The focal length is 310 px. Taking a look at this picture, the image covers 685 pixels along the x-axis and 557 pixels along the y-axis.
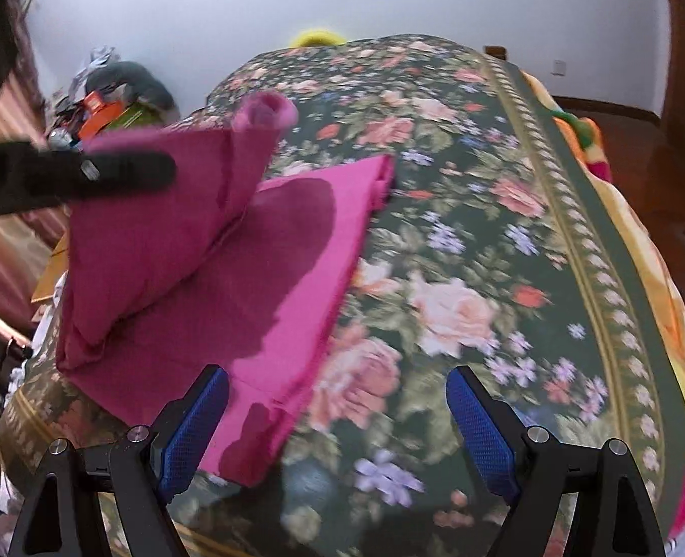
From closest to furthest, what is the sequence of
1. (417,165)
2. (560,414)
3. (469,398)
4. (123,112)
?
(469,398)
(560,414)
(417,165)
(123,112)

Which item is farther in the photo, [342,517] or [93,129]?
[93,129]

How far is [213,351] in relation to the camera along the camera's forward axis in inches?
6.17

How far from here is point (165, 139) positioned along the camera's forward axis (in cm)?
11.1

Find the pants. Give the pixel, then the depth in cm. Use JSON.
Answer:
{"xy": [264, 258], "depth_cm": 20.2}

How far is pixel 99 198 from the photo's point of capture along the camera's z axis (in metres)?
0.090

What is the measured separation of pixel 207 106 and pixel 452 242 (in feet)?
2.481

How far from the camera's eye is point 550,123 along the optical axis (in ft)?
0.941

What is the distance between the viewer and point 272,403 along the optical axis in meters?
0.136

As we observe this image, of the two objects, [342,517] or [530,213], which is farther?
[530,213]

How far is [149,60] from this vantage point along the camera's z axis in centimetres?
117.1

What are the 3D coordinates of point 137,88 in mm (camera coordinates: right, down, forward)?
(-1094, -1040, 1181)

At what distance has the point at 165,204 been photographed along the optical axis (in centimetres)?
12.1

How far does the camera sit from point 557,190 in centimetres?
23.5

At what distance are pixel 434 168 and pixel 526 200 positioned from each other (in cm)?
9.3

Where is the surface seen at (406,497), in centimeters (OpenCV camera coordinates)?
(2.7, 9.0, 10.4)

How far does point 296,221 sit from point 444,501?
0.652ft

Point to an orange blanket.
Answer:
[674,309]

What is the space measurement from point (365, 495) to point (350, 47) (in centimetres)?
86.6

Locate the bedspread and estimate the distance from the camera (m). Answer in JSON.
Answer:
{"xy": [446, 258], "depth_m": 0.203}
